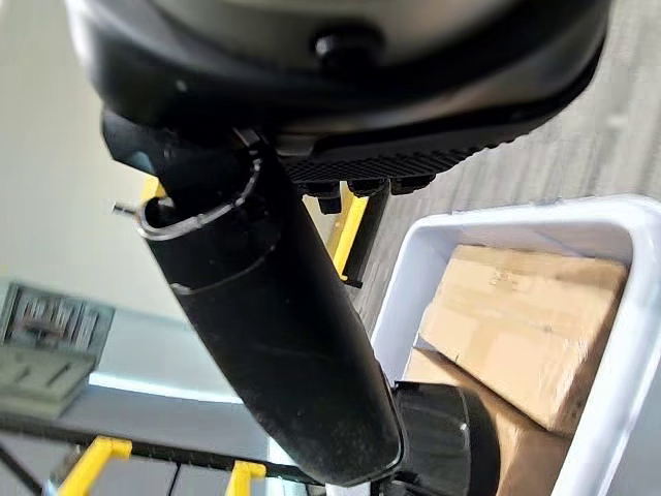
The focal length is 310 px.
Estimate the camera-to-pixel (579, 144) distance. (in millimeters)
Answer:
~817 millimeters
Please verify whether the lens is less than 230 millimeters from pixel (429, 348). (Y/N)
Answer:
N
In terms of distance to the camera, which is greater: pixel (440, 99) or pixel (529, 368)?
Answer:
pixel (529, 368)
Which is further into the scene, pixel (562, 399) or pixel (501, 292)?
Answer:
pixel (501, 292)
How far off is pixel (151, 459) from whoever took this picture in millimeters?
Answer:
~833 millimeters
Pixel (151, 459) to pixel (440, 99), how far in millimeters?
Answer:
~1091 millimeters
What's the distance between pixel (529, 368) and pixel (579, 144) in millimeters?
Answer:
~748 millimeters
